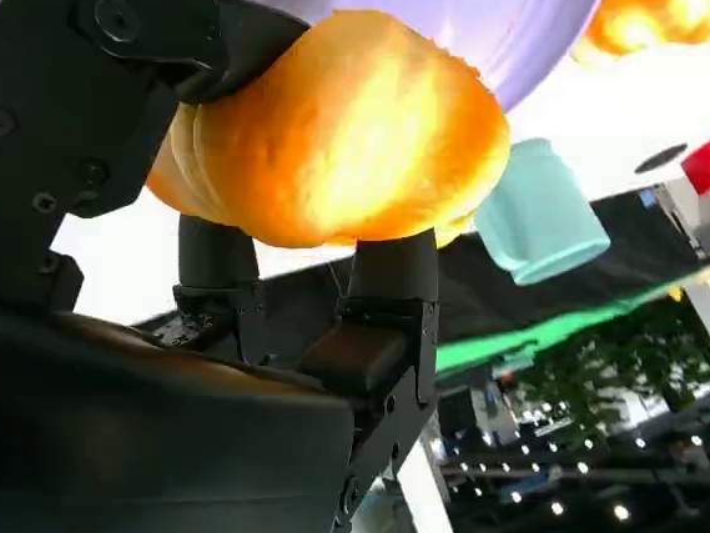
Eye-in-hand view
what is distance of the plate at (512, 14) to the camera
0.23m.
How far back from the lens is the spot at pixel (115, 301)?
0.41m.
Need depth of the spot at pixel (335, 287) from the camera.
0.82m.
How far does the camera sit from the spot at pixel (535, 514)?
4.29m.
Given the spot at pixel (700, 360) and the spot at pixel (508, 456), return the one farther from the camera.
The spot at pixel (508, 456).
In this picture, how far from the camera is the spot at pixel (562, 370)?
3.98m.
